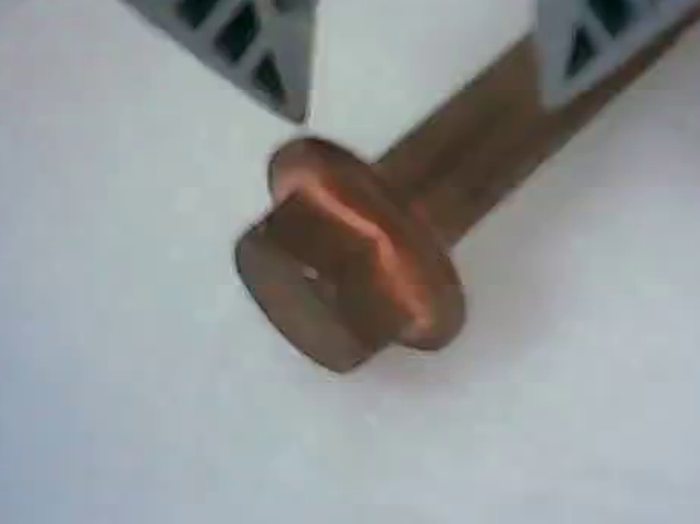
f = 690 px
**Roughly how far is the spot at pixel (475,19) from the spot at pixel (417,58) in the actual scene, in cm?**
1.4 centimeters.

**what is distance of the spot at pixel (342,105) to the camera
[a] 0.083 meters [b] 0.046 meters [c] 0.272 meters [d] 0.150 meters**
[d] 0.150 meters

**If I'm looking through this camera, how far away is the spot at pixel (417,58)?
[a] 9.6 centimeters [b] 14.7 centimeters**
[b] 14.7 centimeters

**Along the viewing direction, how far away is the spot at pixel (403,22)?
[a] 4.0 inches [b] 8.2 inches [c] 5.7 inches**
[c] 5.7 inches

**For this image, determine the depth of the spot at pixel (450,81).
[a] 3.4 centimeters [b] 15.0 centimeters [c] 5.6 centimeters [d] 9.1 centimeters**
[b] 15.0 centimeters

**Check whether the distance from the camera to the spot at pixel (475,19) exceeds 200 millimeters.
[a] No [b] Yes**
[a] No

